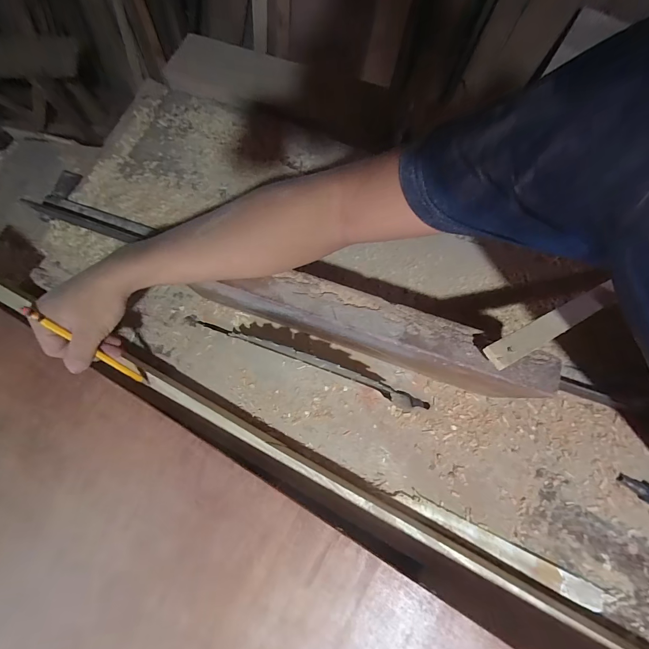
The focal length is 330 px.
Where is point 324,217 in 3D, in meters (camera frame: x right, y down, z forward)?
(0.000, -0.101, 0.312)

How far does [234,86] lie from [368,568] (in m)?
0.958

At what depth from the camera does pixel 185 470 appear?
0.374 meters

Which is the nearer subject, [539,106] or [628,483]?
[539,106]

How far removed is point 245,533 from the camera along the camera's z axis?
353 millimetres

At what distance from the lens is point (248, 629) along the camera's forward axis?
13.39 inches

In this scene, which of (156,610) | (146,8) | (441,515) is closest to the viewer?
(156,610)

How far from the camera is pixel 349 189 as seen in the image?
11.63 inches

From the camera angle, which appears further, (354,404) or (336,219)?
(354,404)

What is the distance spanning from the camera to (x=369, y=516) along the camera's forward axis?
403 mm

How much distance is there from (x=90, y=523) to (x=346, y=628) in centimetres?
29.3

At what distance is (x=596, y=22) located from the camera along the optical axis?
2.978 feet

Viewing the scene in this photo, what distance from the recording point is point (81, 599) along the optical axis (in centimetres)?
35.7

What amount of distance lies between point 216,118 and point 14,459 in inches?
23.95

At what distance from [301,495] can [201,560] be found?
0.124 meters

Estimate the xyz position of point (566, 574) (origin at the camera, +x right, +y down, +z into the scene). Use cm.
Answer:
(30.6, 31.5, 42.5)

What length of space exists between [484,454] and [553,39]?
1.218 m

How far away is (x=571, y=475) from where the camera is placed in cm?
45.7

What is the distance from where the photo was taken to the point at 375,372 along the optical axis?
49.4 cm

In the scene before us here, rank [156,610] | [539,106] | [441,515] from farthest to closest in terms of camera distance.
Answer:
[441,515], [156,610], [539,106]

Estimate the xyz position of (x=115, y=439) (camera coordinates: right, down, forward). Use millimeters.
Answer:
(-245, 134, 389)

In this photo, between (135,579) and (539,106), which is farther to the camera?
(135,579)

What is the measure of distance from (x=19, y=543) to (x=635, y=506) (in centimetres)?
75.6
